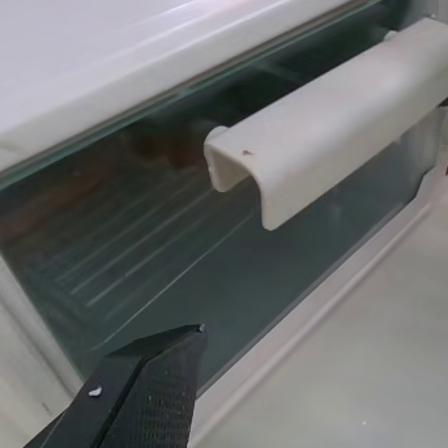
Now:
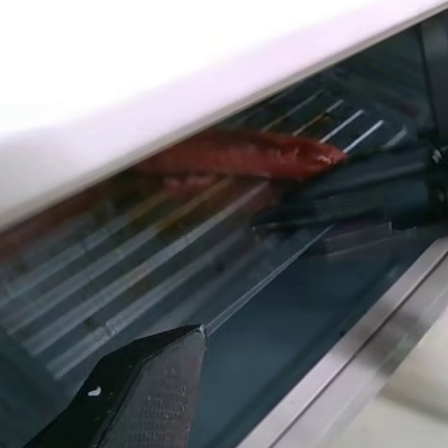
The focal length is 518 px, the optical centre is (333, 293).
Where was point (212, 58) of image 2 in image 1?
[134, 72]
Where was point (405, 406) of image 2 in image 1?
[367, 339]
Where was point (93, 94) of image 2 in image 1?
[69, 96]
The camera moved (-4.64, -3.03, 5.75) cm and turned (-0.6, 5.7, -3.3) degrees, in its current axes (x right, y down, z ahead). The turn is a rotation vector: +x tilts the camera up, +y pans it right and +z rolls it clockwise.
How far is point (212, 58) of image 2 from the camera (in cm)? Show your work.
Same point in image 1: (134, 72)
Lens distortion: small
Without the rotation = (134, 72) rotated by (0.6, -5.7, 3.3) degrees = (85, 43)
Shift in x = 85 − 212 = -127 px
Pixels from centre = 85 − 333 = -248 px
Depth = (focal length × move right − pixels from centre × move ahead) ÷ shift = (518 × (-4.64) − (-248) × 5.75) ÷ (-127) = (-2403.52 − (-1426)) ÷ (-127) = -977.52 ÷ (-127) = 7.7 cm
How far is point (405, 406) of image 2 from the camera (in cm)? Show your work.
Same point in image 1: (367, 339)
Lens distortion: small
Without the rotation = (367, 339) rotated by (0.6, -5.7, 3.3) degrees = (313, 334)
Shift in x = 313 − 405 = -92 px
Pixels from centre = 313 − 333 = -20 px
Depth = (focal length × move right − pixels from centre × move ahead) ÷ shift = (518 × (-4.64) − (-20) × 5.75) ÷ (-92) = (-2403.52 − (-115)) ÷ (-92) = -2288.52 ÷ (-92) = 24.9 cm
